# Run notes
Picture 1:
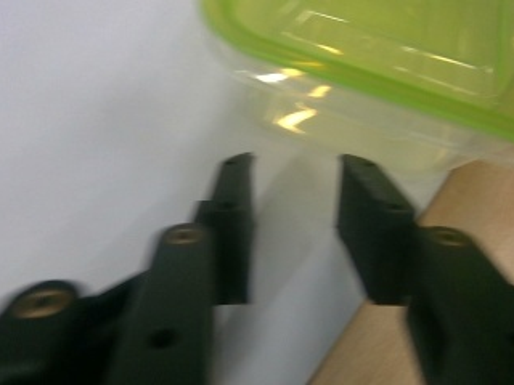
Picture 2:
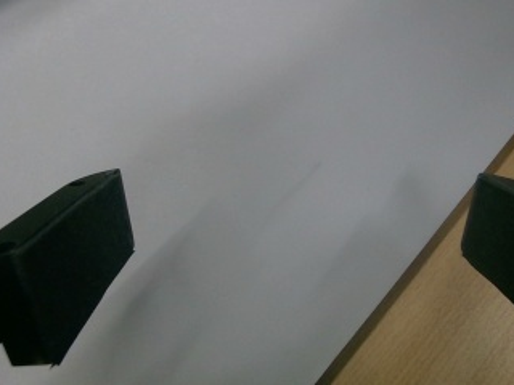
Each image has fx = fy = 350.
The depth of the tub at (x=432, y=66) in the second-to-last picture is 16.5 cm.
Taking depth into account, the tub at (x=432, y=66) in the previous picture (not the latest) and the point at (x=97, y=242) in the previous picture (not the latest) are 16.6 cm apart.
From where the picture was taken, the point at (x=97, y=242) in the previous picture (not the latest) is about 12.0 cm away.
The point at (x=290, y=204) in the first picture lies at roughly 13.1 cm from the camera.
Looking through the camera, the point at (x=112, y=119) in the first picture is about 13.8 cm away.
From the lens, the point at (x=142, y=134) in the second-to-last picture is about 13.7 cm away.
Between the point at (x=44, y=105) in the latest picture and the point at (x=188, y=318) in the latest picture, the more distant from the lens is the point at (x=44, y=105) in the latest picture.
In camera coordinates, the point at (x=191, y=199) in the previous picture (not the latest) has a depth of 12.8 cm.
